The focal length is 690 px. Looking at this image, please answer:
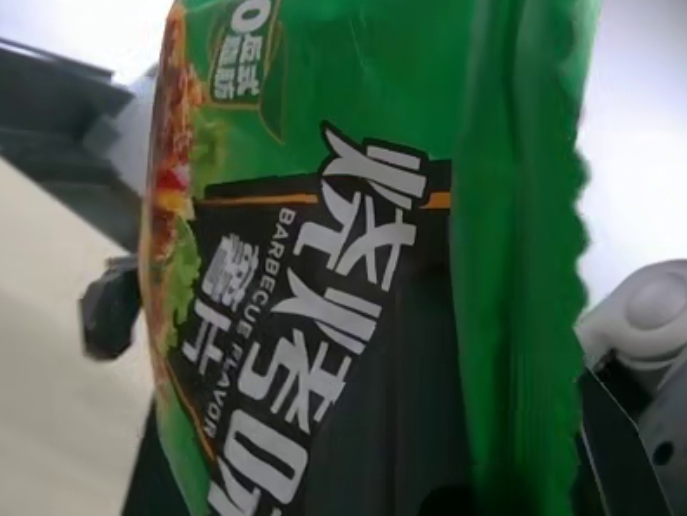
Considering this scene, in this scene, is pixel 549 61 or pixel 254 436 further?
pixel 254 436

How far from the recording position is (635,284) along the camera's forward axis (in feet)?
1.134

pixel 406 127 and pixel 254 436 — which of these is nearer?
pixel 406 127

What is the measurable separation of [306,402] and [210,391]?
0.031m

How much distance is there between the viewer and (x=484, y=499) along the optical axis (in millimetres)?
66

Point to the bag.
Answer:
(335, 320)

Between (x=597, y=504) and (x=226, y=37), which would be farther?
(x=226, y=37)

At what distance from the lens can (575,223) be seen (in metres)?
0.063

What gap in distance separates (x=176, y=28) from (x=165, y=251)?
0.187 ft

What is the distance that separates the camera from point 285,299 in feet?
0.396

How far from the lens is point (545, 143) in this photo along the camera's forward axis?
6.4cm

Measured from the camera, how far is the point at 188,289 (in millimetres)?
150

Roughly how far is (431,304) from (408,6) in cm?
4.6

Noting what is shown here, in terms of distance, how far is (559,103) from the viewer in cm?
6.4

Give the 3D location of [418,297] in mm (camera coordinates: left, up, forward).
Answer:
(-8, -4, 76)

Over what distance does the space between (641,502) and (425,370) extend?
0.94 inches

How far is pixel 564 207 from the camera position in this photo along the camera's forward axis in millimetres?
63

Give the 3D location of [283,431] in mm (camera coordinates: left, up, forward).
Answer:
(10, -28, 113)
